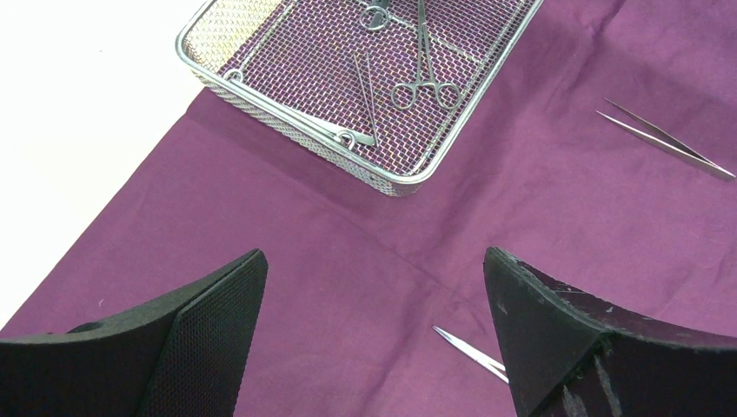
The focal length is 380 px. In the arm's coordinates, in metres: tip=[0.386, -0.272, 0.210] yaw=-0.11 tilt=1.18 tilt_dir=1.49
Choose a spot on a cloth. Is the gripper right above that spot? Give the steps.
Cloth: at (548, 187)
Going straight down, the gripper lands at: (387, 296)
Offset right in the picture ≈ 0.150 m
Offset up in the picture ≈ 0.098 m
Picture right, in the arm's axes = (cos(yaw), sin(yaw)) = (cos(-0.11), sin(-0.11)) = (0.994, -0.110)
Picture up, in the arm's axes = (-sin(yaw), cos(yaw)) = (0.110, 0.994)
Move = offset right × picture right + offset up × picture up = 0.150 × (0.994, -0.110) + 0.098 × (0.110, 0.994) = (0.160, 0.081) m
Target = tip + move = (0.386, -0.272) + (0.160, 0.081) = (0.546, -0.191) m
Length of the move = √(0.160² + 0.081²) = 0.179 m
Lined up (within 0.02 m)? 0.179 ≥ 0.02, so no
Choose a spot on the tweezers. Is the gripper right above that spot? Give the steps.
Tweezers: at (656, 138)
Going straight down, the gripper lands at: (387, 296)
Offset right in the picture ≈ 0.260 m
Offset up in the picture ≈ 0.147 m
Picture right, in the arm's axes = (cos(yaw), sin(yaw)) = (cos(-0.11), sin(-0.11)) = (0.994, -0.110)
Picture up, in the arm's axes = (-sin(yaw), cos(yaw)) = (0.110, 0.994)
Move = offset right × picture right + offset up × picture up = 0.260 × (0.994, -0.110) + 0.147 × (0.110, 0.994) = (0.275, 0.118) m
Target = tip + move = (0.386, -0.272) + (0.275, 0.118) = (0.661, -0.154) m
Length of the move = √(0.275² + 0.118²) = 0.299 m
Lined up (within 0.02 m)? 0.299 ≥ 0.02, so no
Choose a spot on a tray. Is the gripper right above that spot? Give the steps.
Tray: at (269, 49)
Going straight down, the gripper lands at: (387, 296)
Offset right in the picture ≈ -0.121 m
Offset up in the picture ≈ 0.250 m
Picture right, in the arm's axes = (cos(yaw), sin(yaw)) = (cos(-0.11), sin(-0.11)) = (0.994, -0.110)
Picture up, in the arm's axes = (-sin(yaw), cos(yaw)) = (0.110, 0.994)
Move = offset right × picture right + offset up × picture up = -0.121 × (0.994, -0.110) + 0.250 × (0.110, 0.994) = (-0.093, 0.262) m
Target = tip + move = (0.386, -0.272) + (-0.093, 0.262) = (0.293, -0.010) m
Length of the move = √((-0.093)² + 0.262²) = 0.278 m
Lined up (within 0.02 m)? 0.278 ≥ 0.02, so no
